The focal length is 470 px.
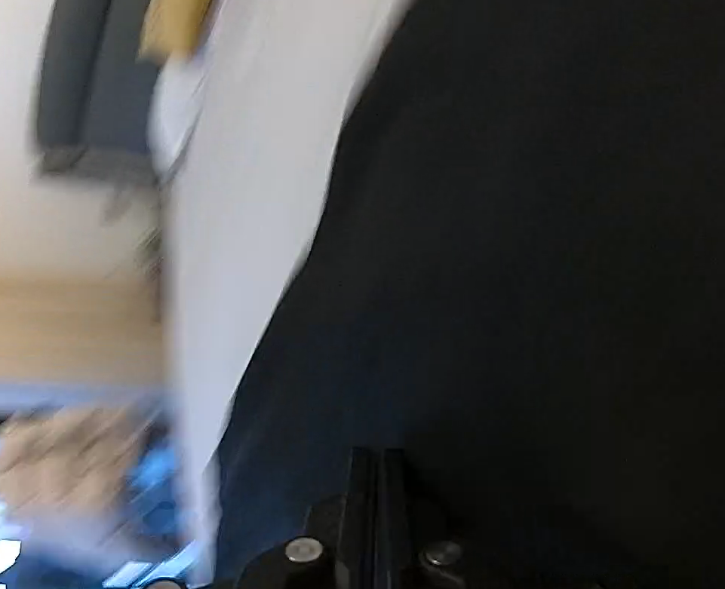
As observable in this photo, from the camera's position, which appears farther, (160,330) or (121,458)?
(160,330)

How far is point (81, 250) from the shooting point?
6.141ft

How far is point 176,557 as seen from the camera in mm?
1049

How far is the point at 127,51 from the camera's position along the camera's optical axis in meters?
1.368

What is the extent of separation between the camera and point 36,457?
3.218 feet

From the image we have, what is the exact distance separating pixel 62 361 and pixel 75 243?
627mm

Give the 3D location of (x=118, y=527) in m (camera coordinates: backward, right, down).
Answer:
(-0.948, -0.634, 0.579)

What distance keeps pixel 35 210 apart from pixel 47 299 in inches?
16.08

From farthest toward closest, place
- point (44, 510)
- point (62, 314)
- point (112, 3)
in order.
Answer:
point (62, 314)
point (112, 3)
point (44, 510)

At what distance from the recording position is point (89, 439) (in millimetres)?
1056

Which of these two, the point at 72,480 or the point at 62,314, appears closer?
the point at 72,480

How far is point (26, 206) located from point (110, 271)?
0.544m

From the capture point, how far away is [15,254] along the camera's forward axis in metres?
1.742

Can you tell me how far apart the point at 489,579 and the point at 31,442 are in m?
1.376

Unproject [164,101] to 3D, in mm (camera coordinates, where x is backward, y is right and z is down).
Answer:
(-1211, -596, -592)

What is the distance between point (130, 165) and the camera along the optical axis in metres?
1.613

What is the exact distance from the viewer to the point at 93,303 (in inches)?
72.72

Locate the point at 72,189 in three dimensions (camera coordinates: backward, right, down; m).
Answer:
(-1.698, -1.273, -0.488)

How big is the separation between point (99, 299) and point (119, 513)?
1.217m

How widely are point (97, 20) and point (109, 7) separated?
0.063 metres

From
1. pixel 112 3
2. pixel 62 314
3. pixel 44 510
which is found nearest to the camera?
pixel 44 510

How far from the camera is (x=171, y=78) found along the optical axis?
1163 millimetres

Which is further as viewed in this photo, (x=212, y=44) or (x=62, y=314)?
(x=62, y=314)
